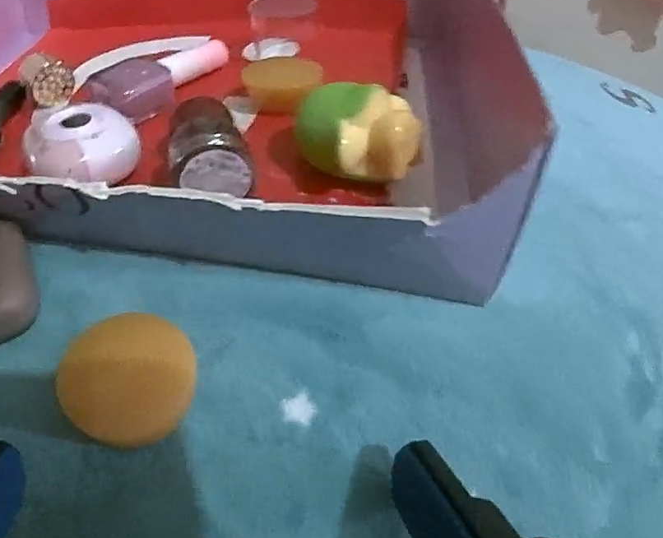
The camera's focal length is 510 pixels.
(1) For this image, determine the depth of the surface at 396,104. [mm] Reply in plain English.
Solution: In this image, the depth of the surface at 396,104 is roughly 182mm.
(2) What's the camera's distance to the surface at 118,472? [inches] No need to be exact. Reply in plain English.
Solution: The range from the camera to the surface at 118,472 is 5in.
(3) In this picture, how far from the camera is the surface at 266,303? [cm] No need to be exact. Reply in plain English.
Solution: The surface at 266,303 appears at a camera distance of 16cm.
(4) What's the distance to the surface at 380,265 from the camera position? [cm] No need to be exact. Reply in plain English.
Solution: The distance from the camera to the surface at 380,265 is 15cm.
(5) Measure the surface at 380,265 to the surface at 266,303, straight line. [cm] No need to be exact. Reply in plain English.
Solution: The 3D distance between the surface at 380,265 and the surface at 266,303 comes to 4cm.
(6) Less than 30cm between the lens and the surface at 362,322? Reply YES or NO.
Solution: YES
